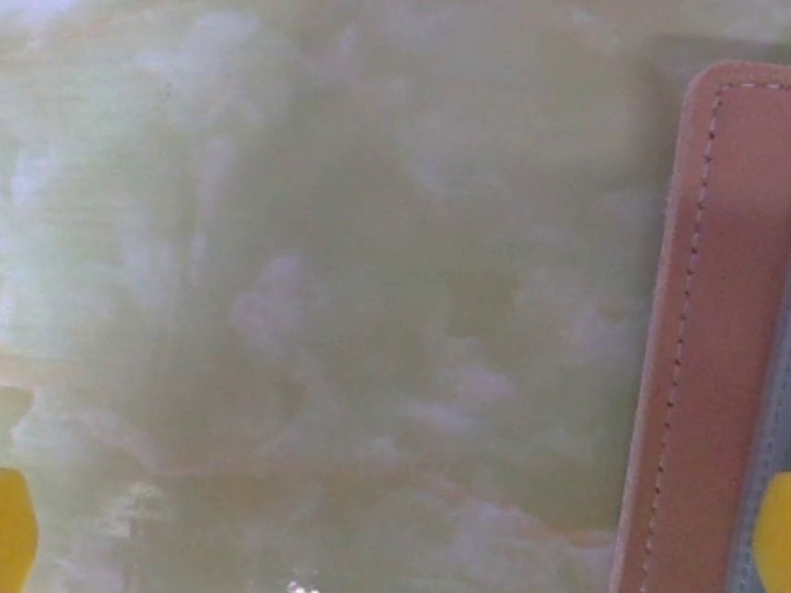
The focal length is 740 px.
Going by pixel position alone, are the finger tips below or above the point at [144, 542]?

above

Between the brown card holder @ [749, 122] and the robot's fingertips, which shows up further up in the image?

the brown card holder @ [749, 122]

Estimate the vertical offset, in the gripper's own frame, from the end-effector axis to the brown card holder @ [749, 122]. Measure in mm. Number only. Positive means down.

-39

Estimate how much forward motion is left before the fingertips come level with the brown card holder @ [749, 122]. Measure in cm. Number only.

2.1

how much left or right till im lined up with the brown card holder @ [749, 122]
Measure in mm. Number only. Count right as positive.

45

